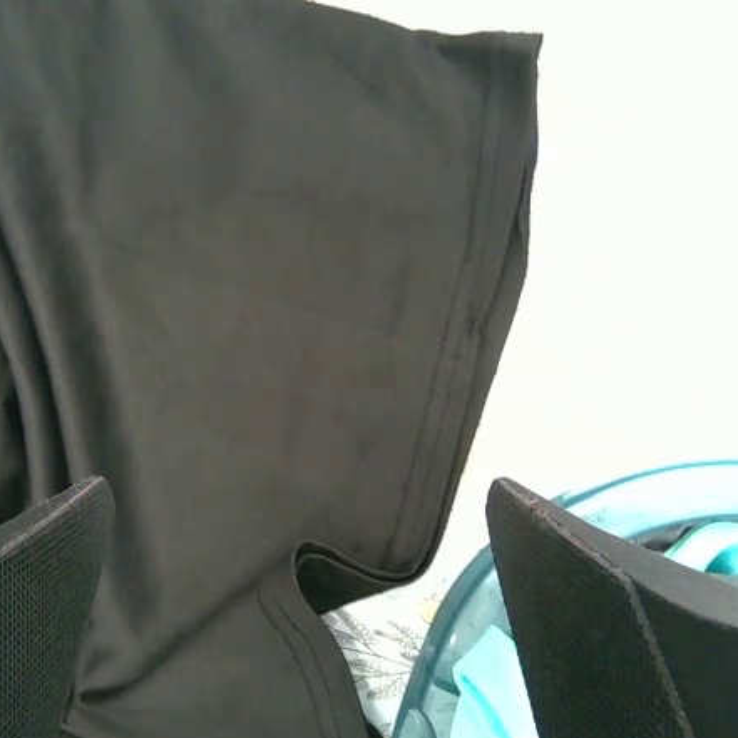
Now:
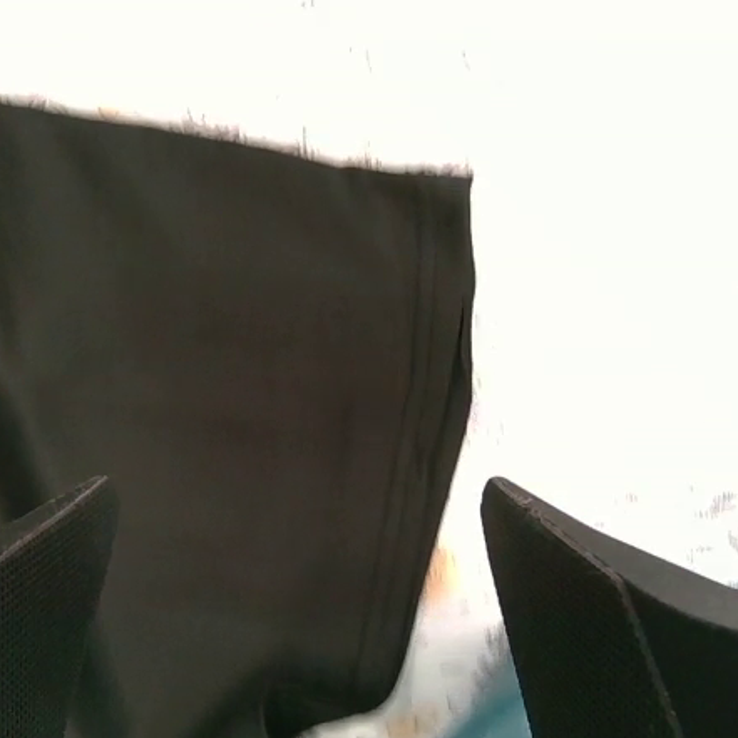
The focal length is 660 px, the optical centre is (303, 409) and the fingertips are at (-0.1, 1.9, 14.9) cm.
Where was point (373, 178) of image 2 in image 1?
[445, 40]
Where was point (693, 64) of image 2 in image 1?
out of view
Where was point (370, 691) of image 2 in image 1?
[405, 564]
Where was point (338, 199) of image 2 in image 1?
[410, 62]
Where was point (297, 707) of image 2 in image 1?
[330, 572]
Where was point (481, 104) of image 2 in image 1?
out of view
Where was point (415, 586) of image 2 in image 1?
[458, 460]
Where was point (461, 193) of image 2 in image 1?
[528, 56]
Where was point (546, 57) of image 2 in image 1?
out of view
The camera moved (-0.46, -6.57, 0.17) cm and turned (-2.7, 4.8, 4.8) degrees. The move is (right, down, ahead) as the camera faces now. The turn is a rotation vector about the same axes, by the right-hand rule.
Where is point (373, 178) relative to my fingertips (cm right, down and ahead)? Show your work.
Same point in image 1: (445, 40)
Lens distortion: small
Corrected for the turn = (445, 40) rotated by (2.7, -4.8, -4.8) degrees = (358, -5)
Shift in y = -5 - 178 = -183 px
Pixels from centre = -5 - 409 = -414 px
Depth = (focal length · move down - pixels from centre · move ahead) / shift = (660 · (-6.57) - (-414) · 0.17) / (-183) = (-4336.2 - (-70.38)) / (-183) = -4265.82 / (-183) = 23.3 cm
Right of the camera = (x - centre x) · depth / focal length = (373 - 303) · 23.3 / 660 = 2.5 cm
Down from the camera = (y - centre y) · depth / focal length = (178 - 409) · 23.3 / 660 = -8.2 cm
From the fingertips = (right, down, depth) - fingertips = (2.5, -8.2, 23.3) - (-0.1, 1.9, 14.9) = (2.6, -10.1, 8.4) cm
Between the fingers? no
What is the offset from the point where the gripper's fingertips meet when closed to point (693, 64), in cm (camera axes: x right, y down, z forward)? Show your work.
Same point in image 1: out of view, so can't triangulate
Depth by eye ≈ 21.8 cm
Right of the camera ≈ 13.1 cm
Down from the camera ≈ -11.6 cm
From the fingertips = (right, down, depth) - fingertips = (13.1, -11.6, 21.8) - (-0.1, 1.9, 14.9) = (13.2, -13.5, 6.9) cm
Between the fingers? no
